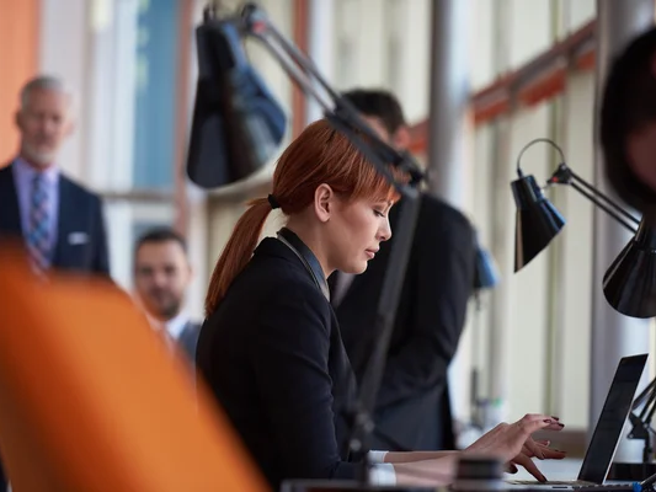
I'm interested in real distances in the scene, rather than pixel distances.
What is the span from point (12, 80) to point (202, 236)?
423 inches

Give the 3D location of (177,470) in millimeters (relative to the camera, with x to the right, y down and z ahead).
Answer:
(-139, 209, 2467)

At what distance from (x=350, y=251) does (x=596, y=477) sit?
1.93 feet

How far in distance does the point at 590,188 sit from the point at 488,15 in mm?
8573

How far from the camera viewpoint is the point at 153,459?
2.43 metres

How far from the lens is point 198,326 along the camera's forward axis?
9.75 m

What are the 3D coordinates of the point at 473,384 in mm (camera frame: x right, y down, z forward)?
(571, 545, 10456)

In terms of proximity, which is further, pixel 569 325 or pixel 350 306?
pixel 569 325

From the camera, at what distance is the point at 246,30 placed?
3588 millimetres

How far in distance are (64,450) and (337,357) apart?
200cm

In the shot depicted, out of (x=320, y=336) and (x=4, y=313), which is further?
(x=320, y=336)

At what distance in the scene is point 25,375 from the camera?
8.09 ft

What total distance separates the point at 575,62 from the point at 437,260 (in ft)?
13.3

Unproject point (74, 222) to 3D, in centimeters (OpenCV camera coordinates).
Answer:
(-88, -8, 917)

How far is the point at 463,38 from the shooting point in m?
12.0

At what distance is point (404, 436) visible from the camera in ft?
23.5

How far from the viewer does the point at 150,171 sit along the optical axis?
25.8 metres

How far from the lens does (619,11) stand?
289 inches

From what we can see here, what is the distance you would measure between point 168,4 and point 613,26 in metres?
18.6

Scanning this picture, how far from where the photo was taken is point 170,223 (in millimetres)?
25856

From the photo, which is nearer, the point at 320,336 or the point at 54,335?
the point at 54,335

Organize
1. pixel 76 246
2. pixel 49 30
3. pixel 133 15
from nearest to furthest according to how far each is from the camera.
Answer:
1. pixel 76 246
2. pixel 49 30
3. pixel 133 15

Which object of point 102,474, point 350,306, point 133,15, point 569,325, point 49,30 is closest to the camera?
point 102,474
